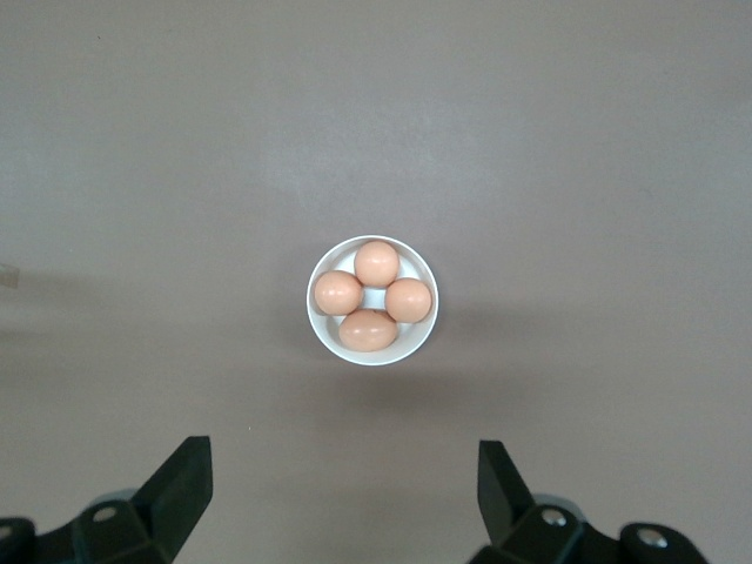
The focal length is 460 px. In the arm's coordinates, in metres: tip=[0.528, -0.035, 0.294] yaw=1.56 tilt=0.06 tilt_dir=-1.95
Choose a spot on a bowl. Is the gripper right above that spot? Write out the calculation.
Bowl: at (341, 257)
Spot straight below the gripper: (380, 321)
Gap right in the picture ≈ -0.037 m
Gap up in the picture ≈ 0.059 m
Picture right, in the arm's axes = (cos(yaw), sin(yaw)) = (cos(1.56), sin(1.56)) = (0.011, 1.000)
Picture up, in the arm's axes = (-sin(yaw), cos(yaw)) = (-1.000, 0.011)
Move = gap right × picture right + gap up × picture up = -0.037 × (0.011, 1.000) + 0.059 × (-1.000, 0.011) = (-0.059, -0.036) m
New position = tip + move = (0.528, -0.035) + (-0.059, -0.036) = (0.469, -0.071) m
Length of the move = √((-0.059)² + (-0.036)²) = 0.069 m
Lined up (within 0.02 m)? 0.069 ≥ 0.02, so no
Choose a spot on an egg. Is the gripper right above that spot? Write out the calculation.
Egg: at (367, 329)
Spot straight below the gripper: (380, 321)
Gap right in the picture ≈ -0.012 m
Gap up in the picture ≈ -0.006 m
Picture right, in the arm's axes = (cos(yaw), sin(yaw)) = (cos(1.56), sin(1.56)) = (0.011, 1.000)
Picture up, in the arm's axes = (-sin(yaw), cos(yaw)) = (-1.000, 0.011)
Move = gap right × picture right + gap up × picture up = -0.012 × (0.011, 1.000) + (-0.006) × (-1.000, 0.011) = (0.006, -0.012) m
New position = tip + move = (0.528, -0.035) + (0.006, -0.012) = (0.534, -0.047) m
Length of the move = √(0.006² + (-0.012)²) = 0.013 m
Lined up (within 0.02 m)? 0.013 < 0.02, so yes
